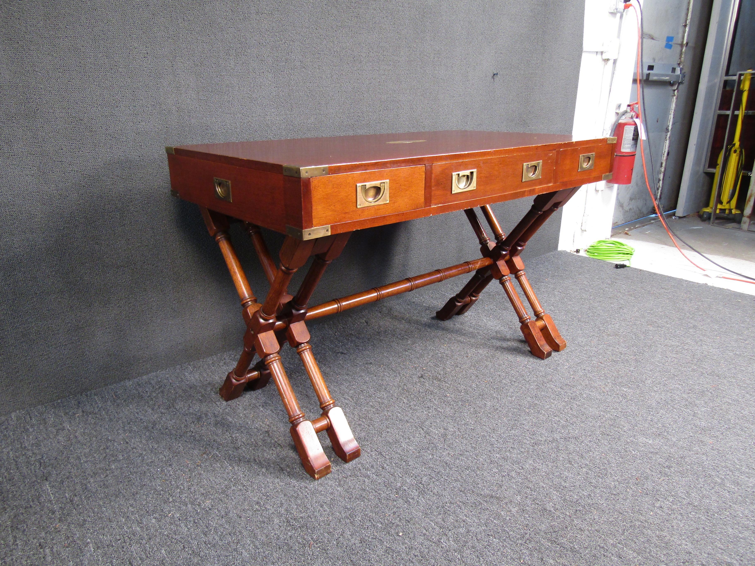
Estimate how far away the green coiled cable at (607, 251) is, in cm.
316.2
